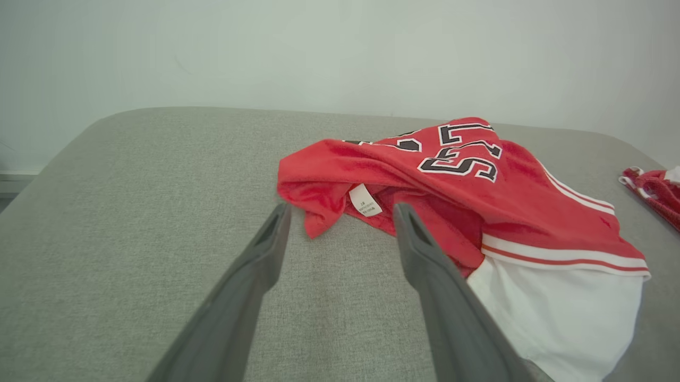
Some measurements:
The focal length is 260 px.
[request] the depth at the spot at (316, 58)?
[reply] I'd estimate 20.3 inches.
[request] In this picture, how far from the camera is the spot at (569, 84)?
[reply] Around 24.6 inches.
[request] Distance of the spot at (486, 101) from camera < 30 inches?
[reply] Yes
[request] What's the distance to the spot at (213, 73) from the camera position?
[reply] Its depth is about 20.1 inches.
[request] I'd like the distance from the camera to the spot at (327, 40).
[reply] Close to 19.6 inches.
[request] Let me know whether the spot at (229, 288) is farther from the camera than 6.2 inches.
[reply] No
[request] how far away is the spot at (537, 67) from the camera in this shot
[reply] It's roughly 23.0 inches from the lens.
